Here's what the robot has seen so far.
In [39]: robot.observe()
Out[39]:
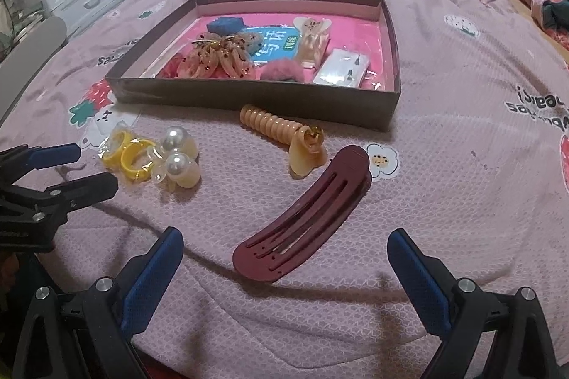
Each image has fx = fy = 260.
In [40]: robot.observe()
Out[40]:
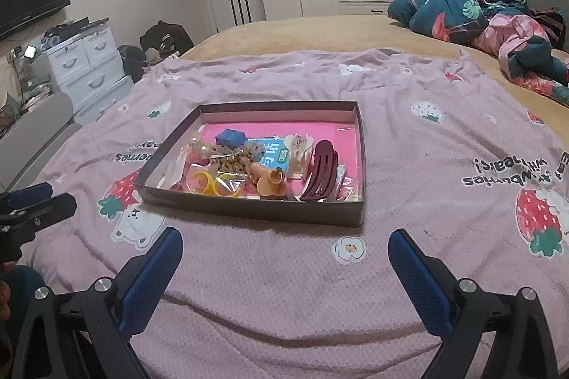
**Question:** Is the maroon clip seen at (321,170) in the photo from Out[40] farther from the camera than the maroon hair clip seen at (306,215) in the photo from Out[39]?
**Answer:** yes

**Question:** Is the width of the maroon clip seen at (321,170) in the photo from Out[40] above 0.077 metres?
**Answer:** no

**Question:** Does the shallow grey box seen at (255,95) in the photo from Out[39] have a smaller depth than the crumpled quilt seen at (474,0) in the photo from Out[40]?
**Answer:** yes

